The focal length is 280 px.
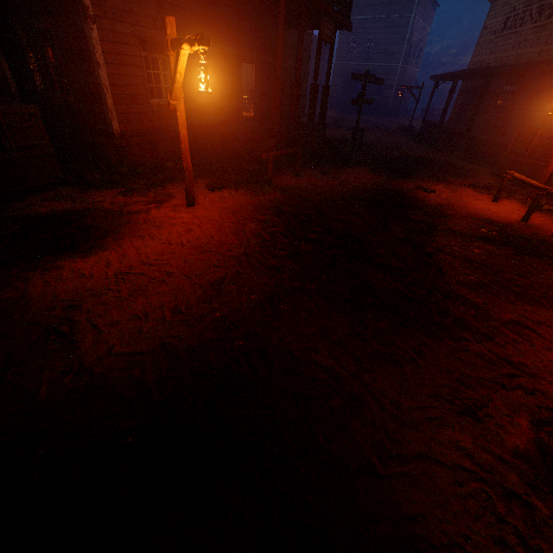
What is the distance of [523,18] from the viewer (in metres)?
14.7

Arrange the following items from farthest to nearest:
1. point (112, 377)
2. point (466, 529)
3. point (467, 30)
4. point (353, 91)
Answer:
point (467, 30)
point (353, 91)
point (112, 377)
point (466, 529)

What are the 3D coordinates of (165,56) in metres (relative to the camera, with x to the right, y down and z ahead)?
(-3.23, -6.39, 8.03)

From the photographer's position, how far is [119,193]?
22.7ft

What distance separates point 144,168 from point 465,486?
10005 mm

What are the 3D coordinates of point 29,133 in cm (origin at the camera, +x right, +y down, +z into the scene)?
(-581, -337, 652)

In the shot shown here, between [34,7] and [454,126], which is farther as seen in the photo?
[454,126]

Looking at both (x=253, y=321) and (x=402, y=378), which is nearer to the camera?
(x=402, y=378)

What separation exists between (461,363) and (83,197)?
27.1 ft

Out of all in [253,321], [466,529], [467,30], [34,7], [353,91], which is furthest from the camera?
[467,30]

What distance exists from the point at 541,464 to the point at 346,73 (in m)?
41.3

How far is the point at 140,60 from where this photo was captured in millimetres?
7457

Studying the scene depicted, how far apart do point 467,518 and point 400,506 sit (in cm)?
50

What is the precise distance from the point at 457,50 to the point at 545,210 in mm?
61210

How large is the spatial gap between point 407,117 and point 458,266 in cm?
3754

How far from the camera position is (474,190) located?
9547 mm

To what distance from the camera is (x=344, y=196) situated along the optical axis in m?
8.09

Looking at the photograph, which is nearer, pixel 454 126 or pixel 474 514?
pixel 474 514

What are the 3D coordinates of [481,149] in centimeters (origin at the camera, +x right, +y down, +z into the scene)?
(1027, -634, 1384)

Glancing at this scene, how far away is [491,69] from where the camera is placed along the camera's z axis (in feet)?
46.0

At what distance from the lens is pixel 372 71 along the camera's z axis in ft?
105

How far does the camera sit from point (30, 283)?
396cm

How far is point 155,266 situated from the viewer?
14.9 ft
